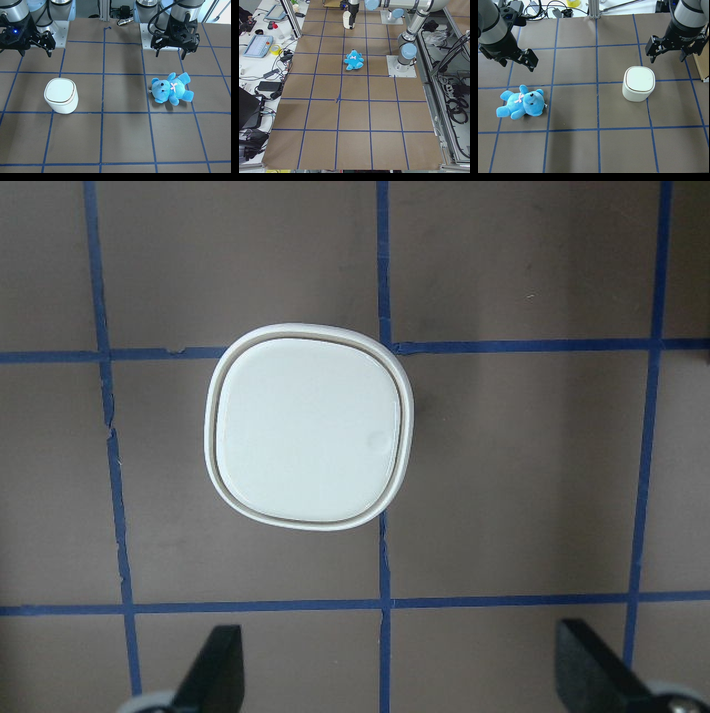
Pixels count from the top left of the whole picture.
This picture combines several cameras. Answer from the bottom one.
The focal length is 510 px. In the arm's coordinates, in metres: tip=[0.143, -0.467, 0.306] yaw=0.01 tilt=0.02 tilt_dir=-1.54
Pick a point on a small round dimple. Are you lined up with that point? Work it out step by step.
Small round dimple: pixel (380, 438)
Going straight down, the gripper lands at: (377, 507)
Offset right in the picture ≈ 0.002 m
Offset up in the picture ≈ 0.045 m
Picture right, in the arm's axes = (cos(yaw), sin(yaw)) = (cos(0.01), sin(0.01)) = (1.000, 0.010)
Picture up, in the arm's axes = (-sin(yaw), cos(yaw)) = (-0.010, 1.000)
Move = offset right × picture right + offset up × picture up = 0.002 × (1.000, 0.010) + 0.045 × (-0.010, 1.000) = (0.002, 0.045) m
New position = tip + move = (0.143, -0.467) + (0.002, 0.045) = (0.145, -0.422) m
Distance to move = √(0.002² + 0.045²) = 0.045 m
Lined up (within 0.02 m)? 0.045 ≥ 0.02, so no
